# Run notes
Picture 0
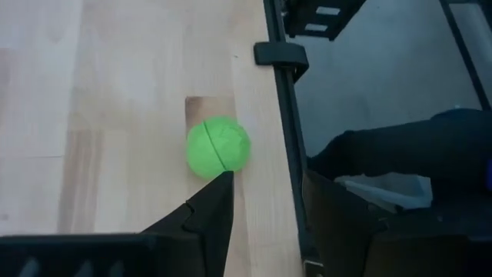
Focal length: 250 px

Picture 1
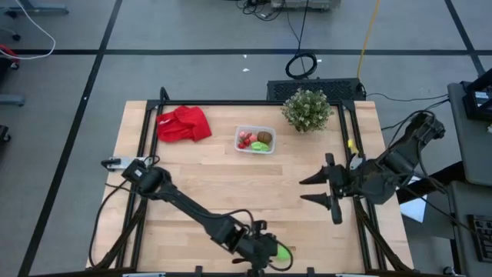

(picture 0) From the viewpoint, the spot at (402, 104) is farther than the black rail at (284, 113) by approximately 109.4 centimetres.
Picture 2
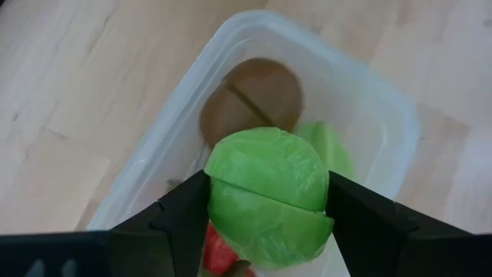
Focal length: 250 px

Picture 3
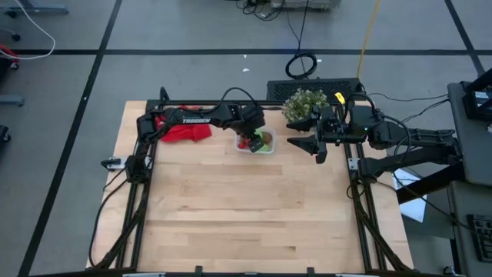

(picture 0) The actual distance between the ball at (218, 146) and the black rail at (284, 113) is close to 9.4 centimetres.
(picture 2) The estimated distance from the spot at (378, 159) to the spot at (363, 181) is 2.0 centimetres.
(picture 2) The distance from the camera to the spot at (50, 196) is 15.6 centimetres.
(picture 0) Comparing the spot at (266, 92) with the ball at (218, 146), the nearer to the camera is the ball at (218, 146).
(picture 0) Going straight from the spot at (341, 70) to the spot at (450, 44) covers 90.1 centimetres.
